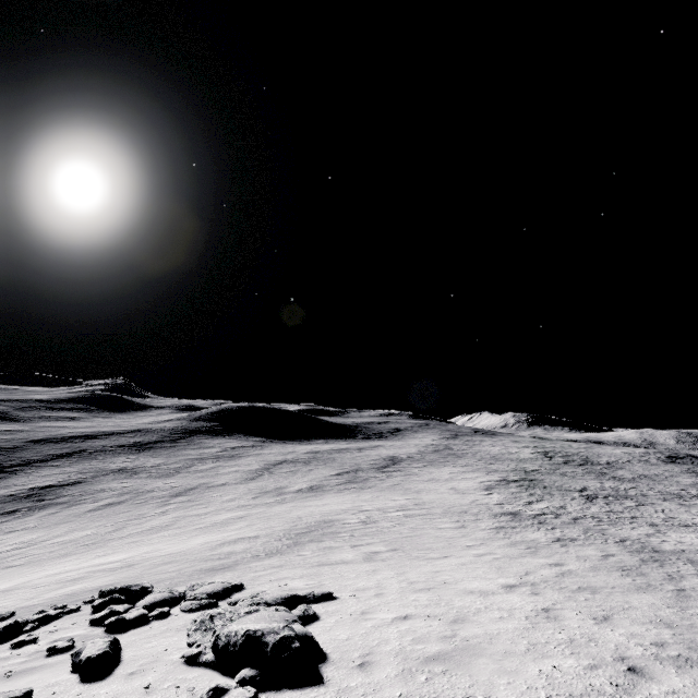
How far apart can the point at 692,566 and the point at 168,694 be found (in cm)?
1589

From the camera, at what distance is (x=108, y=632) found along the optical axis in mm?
8805

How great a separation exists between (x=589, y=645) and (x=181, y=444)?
3316 inches

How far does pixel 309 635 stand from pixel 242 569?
909 cm

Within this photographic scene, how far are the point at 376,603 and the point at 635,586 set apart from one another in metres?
7.23

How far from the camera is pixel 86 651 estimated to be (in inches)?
267

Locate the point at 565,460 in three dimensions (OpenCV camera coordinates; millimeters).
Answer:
(36288, 18738, 58500)

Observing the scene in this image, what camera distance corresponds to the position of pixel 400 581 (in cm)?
1071

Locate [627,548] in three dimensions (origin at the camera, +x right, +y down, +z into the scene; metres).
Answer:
(11.71, 8.37, 14.67)

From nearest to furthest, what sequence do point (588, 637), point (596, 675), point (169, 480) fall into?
1. point (596, 675)
2. point (588, 637)
3. point (169, 480)

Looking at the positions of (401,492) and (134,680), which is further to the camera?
(401,492)

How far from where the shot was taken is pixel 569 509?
85.4 ft

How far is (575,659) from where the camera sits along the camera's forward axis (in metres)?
5.71

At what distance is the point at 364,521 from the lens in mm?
23172

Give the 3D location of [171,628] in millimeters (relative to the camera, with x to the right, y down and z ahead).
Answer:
(-4269, 6738, 8406)

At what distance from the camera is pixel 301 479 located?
4462cm

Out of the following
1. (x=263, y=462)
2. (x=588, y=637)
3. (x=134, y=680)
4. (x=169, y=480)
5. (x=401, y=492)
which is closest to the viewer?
(x=134, y=680)

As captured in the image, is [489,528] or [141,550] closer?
[489,528]

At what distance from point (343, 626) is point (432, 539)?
11.0 meters

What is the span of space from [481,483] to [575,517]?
1673 cm

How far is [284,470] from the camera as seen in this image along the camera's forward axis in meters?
51.1

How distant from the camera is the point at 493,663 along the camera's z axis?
18.5 ft

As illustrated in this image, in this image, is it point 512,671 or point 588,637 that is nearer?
point 512,671
